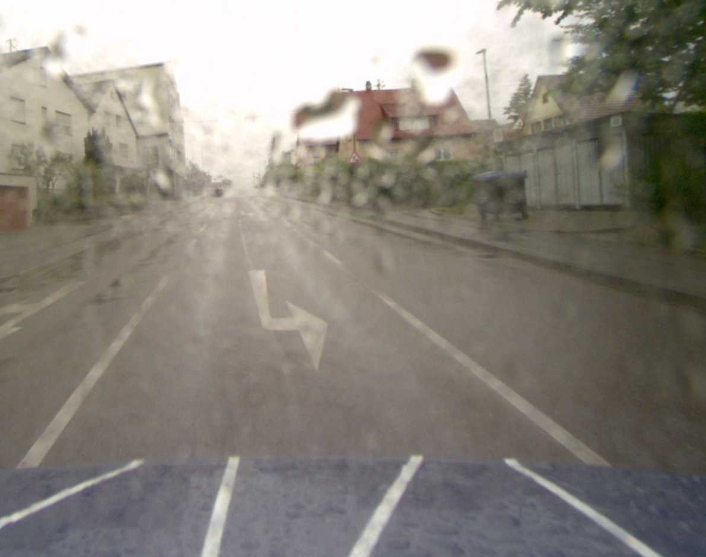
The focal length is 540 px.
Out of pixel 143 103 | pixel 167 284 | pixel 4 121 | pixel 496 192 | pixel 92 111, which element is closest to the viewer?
pixel 167 284

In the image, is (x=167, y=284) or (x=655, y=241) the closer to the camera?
(x=167, y=284)

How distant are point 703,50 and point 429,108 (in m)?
42.0

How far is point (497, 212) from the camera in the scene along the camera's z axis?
15.2 m

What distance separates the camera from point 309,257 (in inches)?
447

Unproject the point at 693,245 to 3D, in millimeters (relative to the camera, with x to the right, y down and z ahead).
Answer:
(5064, -626, 9757)

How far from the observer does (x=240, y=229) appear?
58.8 feet

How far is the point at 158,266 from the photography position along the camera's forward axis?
10682 mm

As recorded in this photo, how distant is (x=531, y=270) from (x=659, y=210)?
4902mm

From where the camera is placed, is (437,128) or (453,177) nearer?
(453,177)

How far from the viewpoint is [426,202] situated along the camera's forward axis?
27117mm

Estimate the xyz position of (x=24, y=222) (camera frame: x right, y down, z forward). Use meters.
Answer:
(-16.56, -2.54, 24.32)

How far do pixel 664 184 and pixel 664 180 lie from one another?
0.15 m

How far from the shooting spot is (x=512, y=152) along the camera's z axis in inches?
721

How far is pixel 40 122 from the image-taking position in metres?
28.3

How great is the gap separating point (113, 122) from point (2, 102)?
2169 centimetres

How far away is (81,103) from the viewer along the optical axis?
33.2m

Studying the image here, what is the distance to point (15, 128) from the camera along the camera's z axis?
1032 inches

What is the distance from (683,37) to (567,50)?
2196 millimetres

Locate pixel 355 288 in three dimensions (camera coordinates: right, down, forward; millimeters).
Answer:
(-72, 125, 8430)

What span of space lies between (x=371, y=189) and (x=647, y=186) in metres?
15.8

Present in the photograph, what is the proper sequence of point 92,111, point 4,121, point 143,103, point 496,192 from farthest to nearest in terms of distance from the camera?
point 143,103
point 92,111
point 4,121
point 496,192

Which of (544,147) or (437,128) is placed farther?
(437,128)
